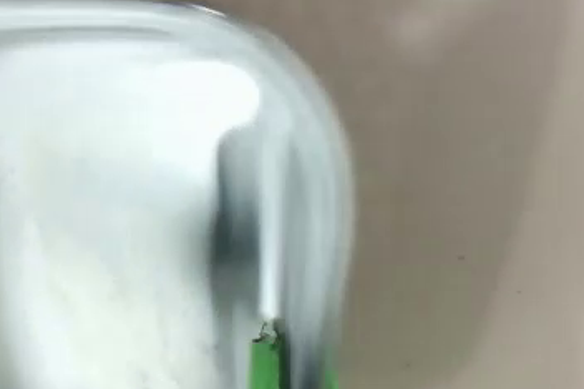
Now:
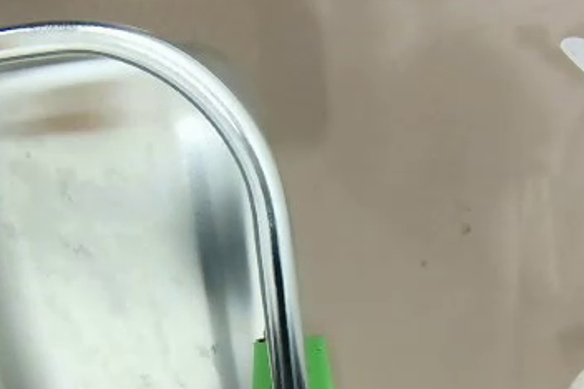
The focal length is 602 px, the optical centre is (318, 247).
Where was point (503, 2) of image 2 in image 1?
out of view
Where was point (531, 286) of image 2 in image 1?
out of view
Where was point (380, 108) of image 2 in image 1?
[557, 257]
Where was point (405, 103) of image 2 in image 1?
out of view
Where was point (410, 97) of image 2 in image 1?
out of view
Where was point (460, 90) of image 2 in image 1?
out of view
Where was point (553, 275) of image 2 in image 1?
out of view
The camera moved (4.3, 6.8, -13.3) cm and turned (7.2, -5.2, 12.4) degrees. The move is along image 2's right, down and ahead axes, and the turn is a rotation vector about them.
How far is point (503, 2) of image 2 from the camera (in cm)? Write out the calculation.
Same point in image 1: out of view, so can't triangulate
Depth ≈ 24.8 cm
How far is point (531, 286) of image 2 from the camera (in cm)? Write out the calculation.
Same point in image 1: out of view, so can't triangulate
Depth ≈ 28.7 cm
